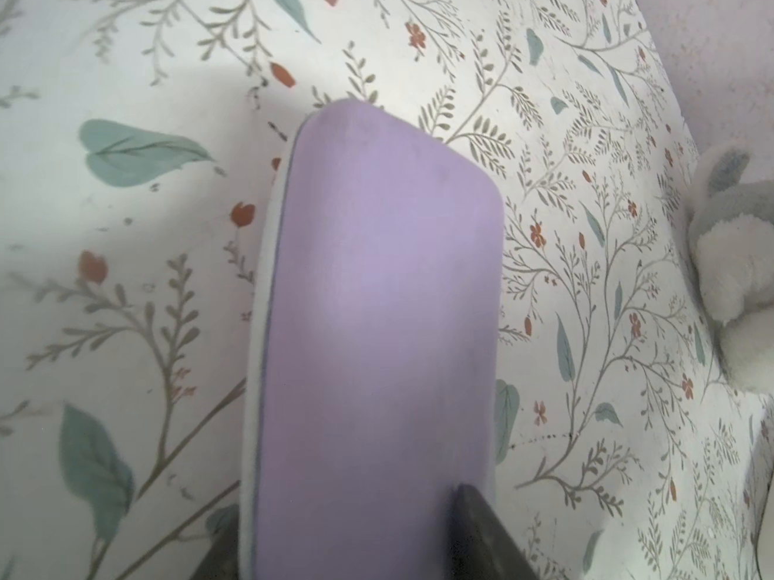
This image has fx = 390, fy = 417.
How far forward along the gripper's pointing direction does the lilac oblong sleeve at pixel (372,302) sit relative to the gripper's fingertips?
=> 1.5cm
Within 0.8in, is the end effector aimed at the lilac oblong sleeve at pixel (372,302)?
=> nope
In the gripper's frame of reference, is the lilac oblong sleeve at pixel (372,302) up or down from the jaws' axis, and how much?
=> up by 4.5cm
